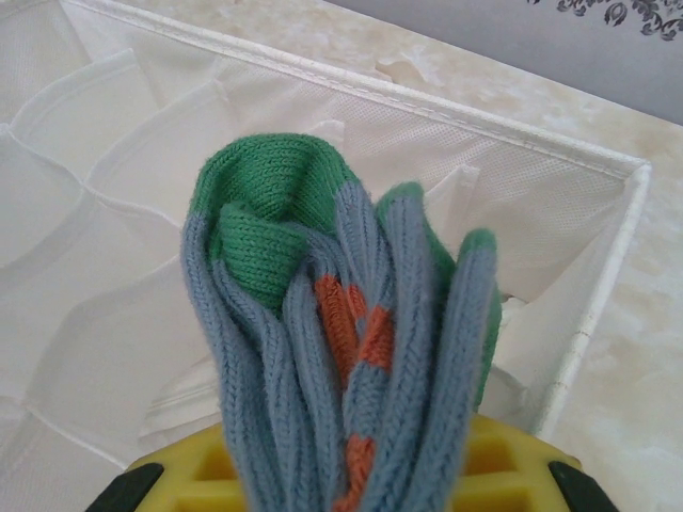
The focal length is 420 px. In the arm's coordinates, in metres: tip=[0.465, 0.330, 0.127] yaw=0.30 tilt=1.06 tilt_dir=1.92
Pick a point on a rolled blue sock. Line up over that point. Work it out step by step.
Rolled blue sock: at (342, 352)
Where the gripper would land: (344, 419)
Error right in the picture ≈ 0.001 m
Error up in the picture ≈ 0.004 m
Picture right, in the arm's axes = (cos(yaw), sin(yaw)) = (cos(0.30), sin(0.30)) = (0.955, 0.296)
Picture up, in the arm's axes = (-sin(yaw), cos(yaw)) = (-0.296, 0.955)
Move = error right × picture right + error up × picture up = 0.001 × (0.955, 0.296) + 0.004 × (-0.296, 0.955) = (0.000, 0.004) m
Target = tip + move = (0.465, 0.330) + (0.000, 0.004) = (0.465, 0.334) m
Distance to move = √(0.000² + 0.004²) = 0.004 m
Lined up before the move (within 0.02 m)? 0.004 < 0.02, so yes
